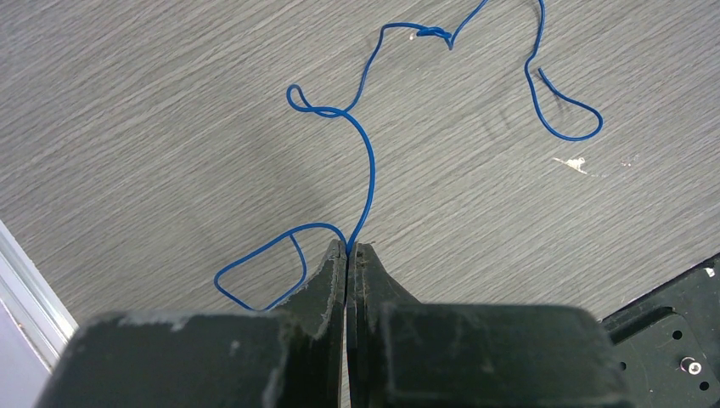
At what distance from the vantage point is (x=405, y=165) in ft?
0.735

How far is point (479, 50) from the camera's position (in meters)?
0.218

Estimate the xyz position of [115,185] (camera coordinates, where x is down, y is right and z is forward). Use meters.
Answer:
(-0.012, -0.148, 0.221)

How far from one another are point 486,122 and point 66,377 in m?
0.227

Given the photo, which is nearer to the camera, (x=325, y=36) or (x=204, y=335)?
(x=204, y=335)

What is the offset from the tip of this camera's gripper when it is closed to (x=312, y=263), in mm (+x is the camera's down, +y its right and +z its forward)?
(19, -27, 80)

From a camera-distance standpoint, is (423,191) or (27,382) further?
(27,382)

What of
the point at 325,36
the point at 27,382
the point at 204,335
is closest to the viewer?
the point at 204,335

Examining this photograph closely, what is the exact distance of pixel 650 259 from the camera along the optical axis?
234mm

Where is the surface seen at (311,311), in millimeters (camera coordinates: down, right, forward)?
(23, -10, 78)

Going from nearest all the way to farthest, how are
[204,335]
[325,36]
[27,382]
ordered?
[204,335]
[325,36]
[27,382]

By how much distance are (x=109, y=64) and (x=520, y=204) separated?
261 mm

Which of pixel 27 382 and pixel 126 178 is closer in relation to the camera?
pixel 126 178

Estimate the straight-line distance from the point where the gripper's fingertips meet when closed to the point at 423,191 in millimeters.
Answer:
91

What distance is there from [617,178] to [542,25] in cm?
10.5

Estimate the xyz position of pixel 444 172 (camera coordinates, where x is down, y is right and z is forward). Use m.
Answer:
(-0.019, 0.052, 0.225)

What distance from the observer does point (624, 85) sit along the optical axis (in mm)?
222

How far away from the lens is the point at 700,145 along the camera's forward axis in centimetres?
22.7

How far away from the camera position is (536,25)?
0.711 feet

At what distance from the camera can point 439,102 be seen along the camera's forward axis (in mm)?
220

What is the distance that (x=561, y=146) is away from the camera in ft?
0.738

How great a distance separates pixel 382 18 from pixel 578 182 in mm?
157

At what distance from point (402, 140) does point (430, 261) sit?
0.253ft

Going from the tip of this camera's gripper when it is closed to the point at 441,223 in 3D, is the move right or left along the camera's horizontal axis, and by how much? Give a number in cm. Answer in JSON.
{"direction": "right", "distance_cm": 5.4}

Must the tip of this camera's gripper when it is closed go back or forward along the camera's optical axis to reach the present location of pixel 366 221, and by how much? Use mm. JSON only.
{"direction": "forward", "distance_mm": 78}

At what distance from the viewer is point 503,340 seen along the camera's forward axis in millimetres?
32

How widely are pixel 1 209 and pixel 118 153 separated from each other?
8.0 centimetres
